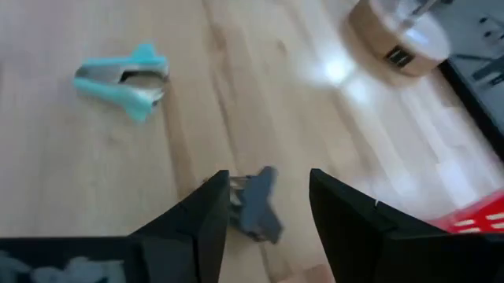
Prompt: What move in the plane normal to the approach direction makes the tool tip face the teal staple remover seen at (123,79) head-on (inches)? Roughly is fine. Use signs: + is right and down.
Response: (-4, -1)

Prompt: Is the red basket seen at (480,218) on the left or right of the gripper as seen in the photo?
Response: right

Prompt: How much distance separates the camera from the teal staple remover seen at (123,79) (inches)? Roughly is fine.
Response: 7

Prompt: Vertically, in the gripper's view, how far is the red basket seen at (480,218) from the jaws' center line (inches)? Roughly is fine. Count down as positive.
Response: +3

